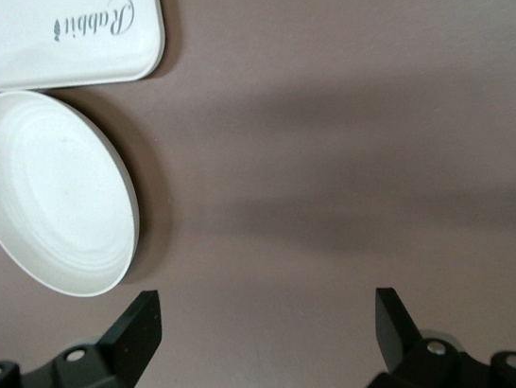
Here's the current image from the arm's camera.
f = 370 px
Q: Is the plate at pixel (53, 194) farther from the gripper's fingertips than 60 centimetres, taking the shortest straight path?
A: No.
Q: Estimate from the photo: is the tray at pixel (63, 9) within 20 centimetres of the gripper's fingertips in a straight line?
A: No.
